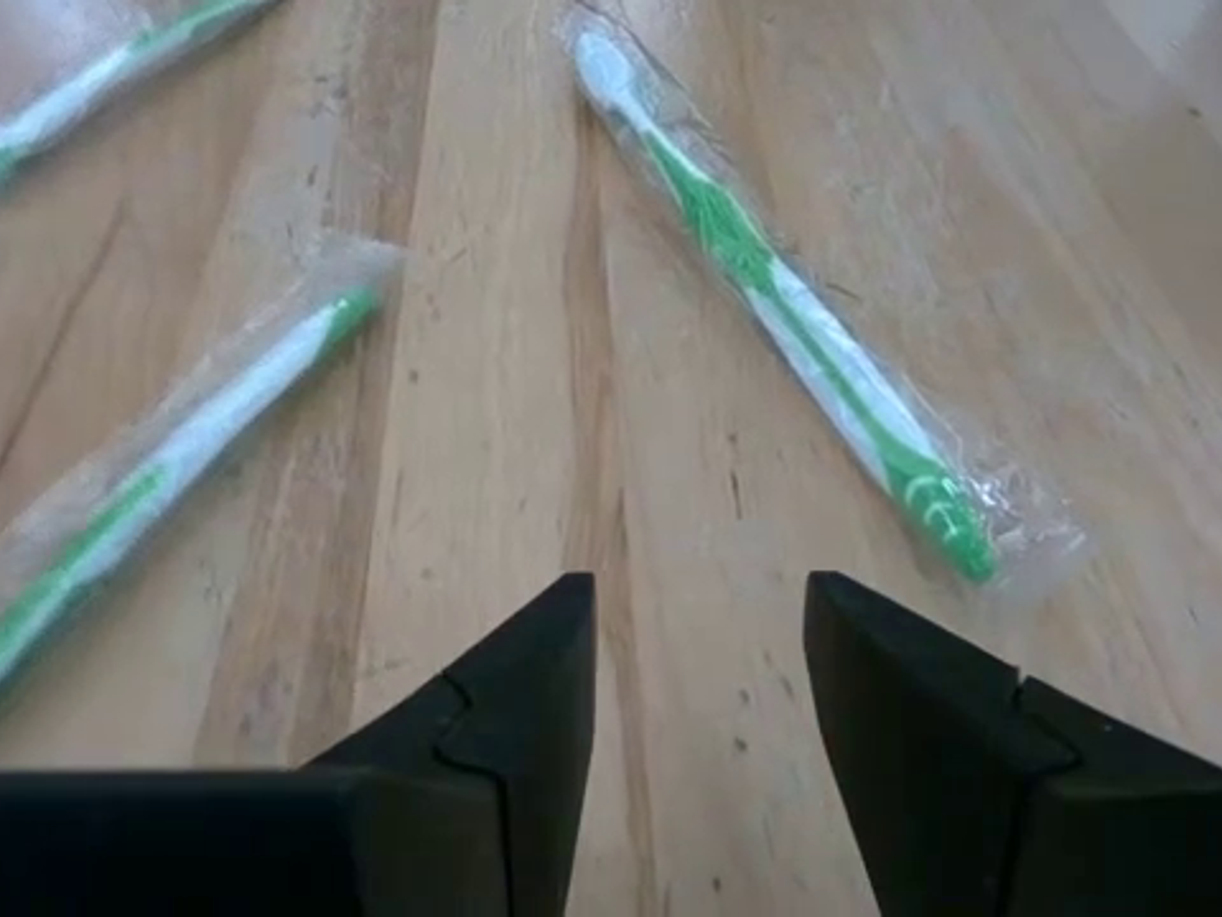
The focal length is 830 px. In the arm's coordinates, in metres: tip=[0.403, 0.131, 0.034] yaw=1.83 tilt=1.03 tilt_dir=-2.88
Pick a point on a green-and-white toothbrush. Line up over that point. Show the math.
Green-and-white toothbrush: at (36, 128)
Where the gripper would land: (683, 710)
Gap right in the image ≈ -0.165 m
Gap up in the image ≈ 0.146 m
Image right, in the arm's axes = (cos(yaw), sin(yaw)) = (cos(1.83), sin(1.83)) = (-0.256, 0.967)
Image up, in the arm's axes = (-sin(yaw), cos(yaw)) = (-0.967, -0.256)
Move = gap right * image right + gap up * image up = -0.165 * (-0.256, 0.967) + 0.146 * (-0.967, -0.256) = (-0.099, -0.197) m
New position = tip + move = (0.403, 0.131) + (-0.099, -0.197) = (0.304, -0.066) m
Length of the move = sqrt((-0.099)^2 + (-0.197)^2) = 0.220 m
Lined up to begin with (within 0.02 m)? 0.220 >= 0.02, so no
